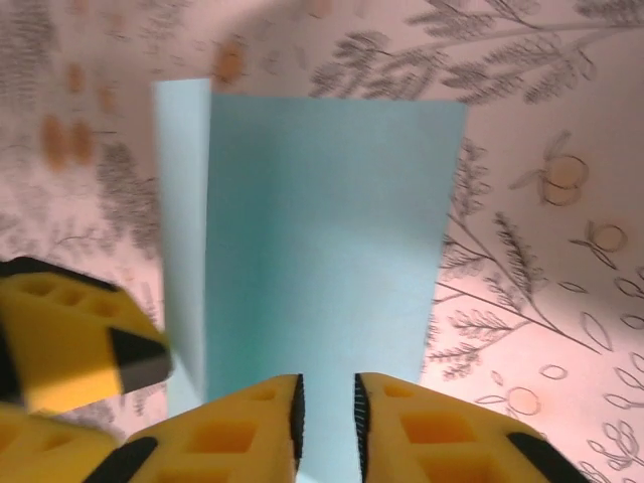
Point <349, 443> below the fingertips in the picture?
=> yes
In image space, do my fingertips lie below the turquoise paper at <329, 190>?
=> yes
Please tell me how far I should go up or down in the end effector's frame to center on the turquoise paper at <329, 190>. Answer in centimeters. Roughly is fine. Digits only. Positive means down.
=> -3
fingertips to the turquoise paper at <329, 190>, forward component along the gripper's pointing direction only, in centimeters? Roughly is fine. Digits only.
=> 7
